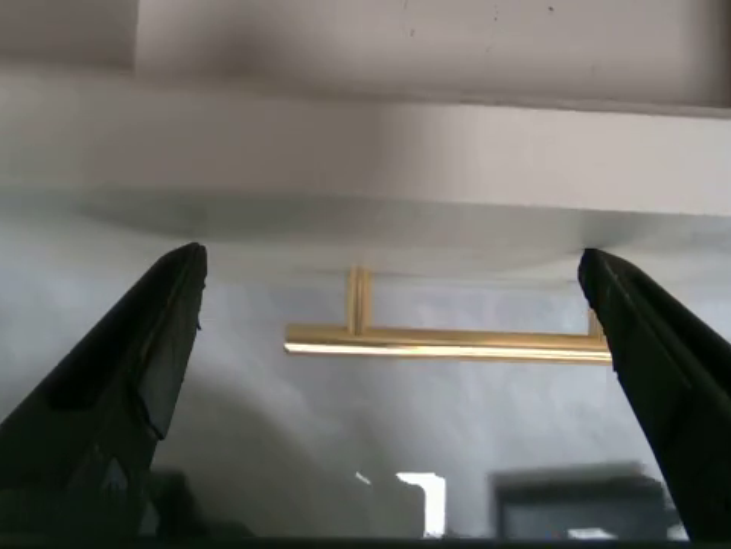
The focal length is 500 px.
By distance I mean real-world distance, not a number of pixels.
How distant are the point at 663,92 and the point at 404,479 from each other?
1.745 ft

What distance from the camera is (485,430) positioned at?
640 millimetres

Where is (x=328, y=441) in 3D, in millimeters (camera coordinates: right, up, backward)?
(-48, -212, -629)

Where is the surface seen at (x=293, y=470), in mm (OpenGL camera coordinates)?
(-92, -249, -627)

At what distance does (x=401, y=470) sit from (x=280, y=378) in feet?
0.64

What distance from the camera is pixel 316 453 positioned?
2.061 ft

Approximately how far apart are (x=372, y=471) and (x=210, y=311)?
288 millimetres

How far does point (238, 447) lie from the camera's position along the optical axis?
2.037 feet

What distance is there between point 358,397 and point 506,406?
19.0 centimetres

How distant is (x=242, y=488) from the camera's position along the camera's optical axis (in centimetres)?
62.5

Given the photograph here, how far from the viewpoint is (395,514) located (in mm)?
637

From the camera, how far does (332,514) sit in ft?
2.07

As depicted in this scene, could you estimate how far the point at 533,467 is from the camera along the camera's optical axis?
648 millimetres

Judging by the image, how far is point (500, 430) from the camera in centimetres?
64.1

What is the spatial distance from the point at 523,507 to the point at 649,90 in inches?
21.85

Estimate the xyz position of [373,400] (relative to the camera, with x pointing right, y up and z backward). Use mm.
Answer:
(10, -159, -628)

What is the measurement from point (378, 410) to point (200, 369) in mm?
229

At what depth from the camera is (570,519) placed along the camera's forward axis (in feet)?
2.07
